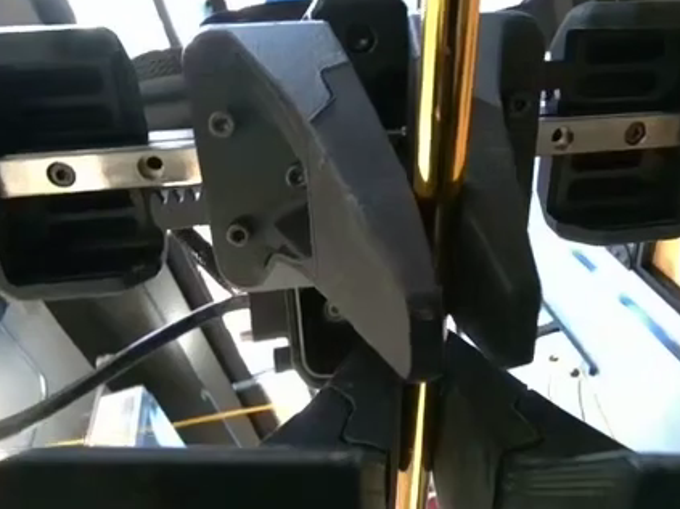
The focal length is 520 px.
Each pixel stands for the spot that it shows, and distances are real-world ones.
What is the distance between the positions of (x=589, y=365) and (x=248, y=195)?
10.660 feet

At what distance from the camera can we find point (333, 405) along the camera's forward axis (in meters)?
0.068

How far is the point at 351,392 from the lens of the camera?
0.072 meters

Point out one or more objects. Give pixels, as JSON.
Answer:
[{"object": "gold stem", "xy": [405, 418]}]

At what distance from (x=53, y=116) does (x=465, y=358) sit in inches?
3.90

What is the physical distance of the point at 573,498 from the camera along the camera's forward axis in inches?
1.66

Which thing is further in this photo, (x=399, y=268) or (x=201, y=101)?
(x=201, y=101)

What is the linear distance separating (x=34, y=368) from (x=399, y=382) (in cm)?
346.6

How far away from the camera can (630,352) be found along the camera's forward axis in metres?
2.475

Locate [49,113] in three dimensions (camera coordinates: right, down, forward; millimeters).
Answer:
(-62, -30, 113)

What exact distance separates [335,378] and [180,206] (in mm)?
72

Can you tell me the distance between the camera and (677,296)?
0.674 m

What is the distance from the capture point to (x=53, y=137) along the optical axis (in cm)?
11.5

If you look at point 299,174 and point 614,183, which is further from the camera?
point 614,183

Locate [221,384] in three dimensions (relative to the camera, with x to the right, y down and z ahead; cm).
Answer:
(-88.1, 96.9, 389.9)

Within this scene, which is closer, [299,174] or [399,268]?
[399,268]

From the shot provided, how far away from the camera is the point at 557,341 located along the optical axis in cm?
317.0

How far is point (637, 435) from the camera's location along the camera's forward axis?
2.630 metres
